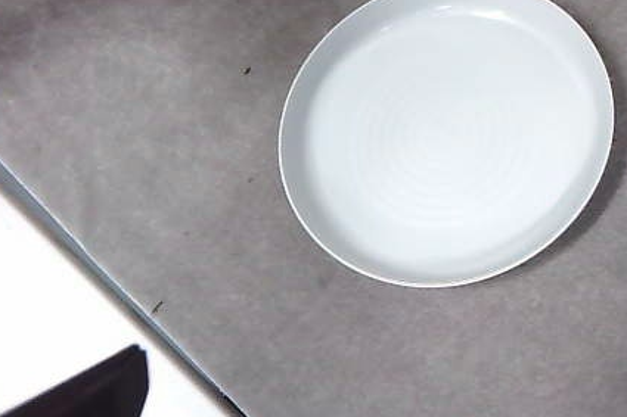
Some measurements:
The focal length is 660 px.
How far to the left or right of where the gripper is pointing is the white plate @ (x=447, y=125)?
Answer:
Right by 31mm
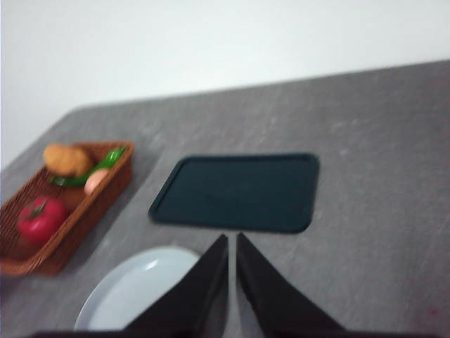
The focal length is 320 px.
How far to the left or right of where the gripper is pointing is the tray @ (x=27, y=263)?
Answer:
Left by 279mm
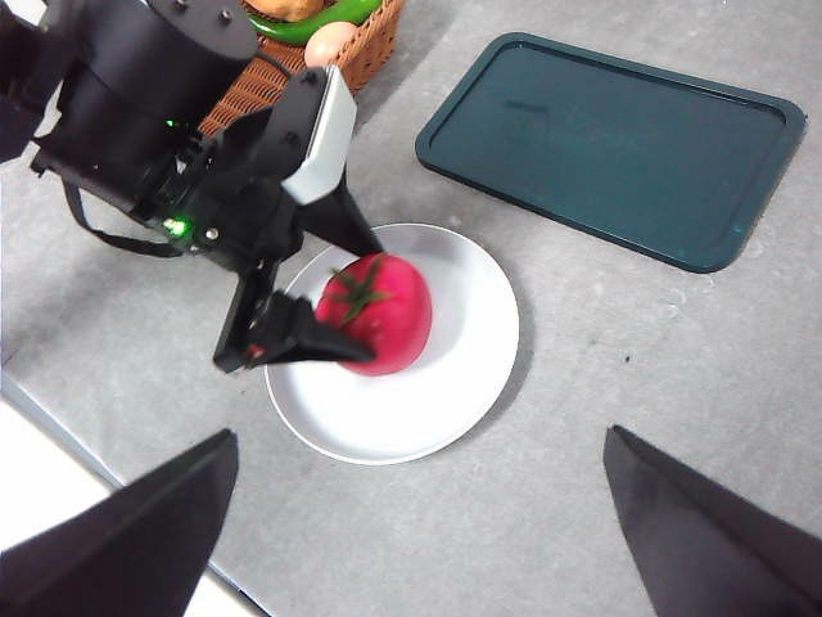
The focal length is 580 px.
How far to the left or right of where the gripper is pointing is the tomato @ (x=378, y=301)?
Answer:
Left by 27mm
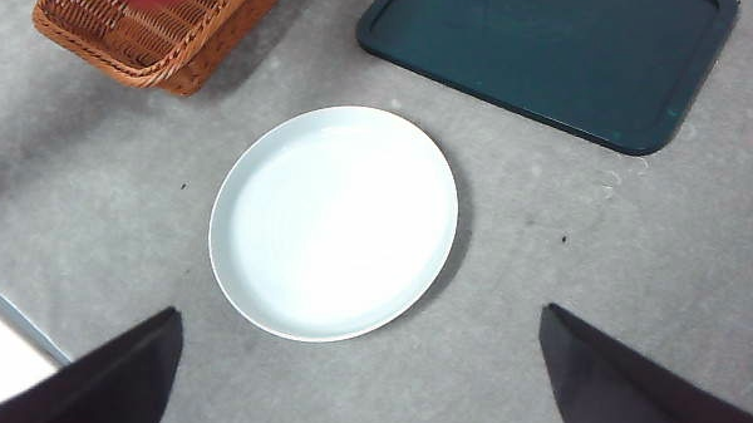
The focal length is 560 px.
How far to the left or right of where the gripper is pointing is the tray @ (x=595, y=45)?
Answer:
Right by 179mm
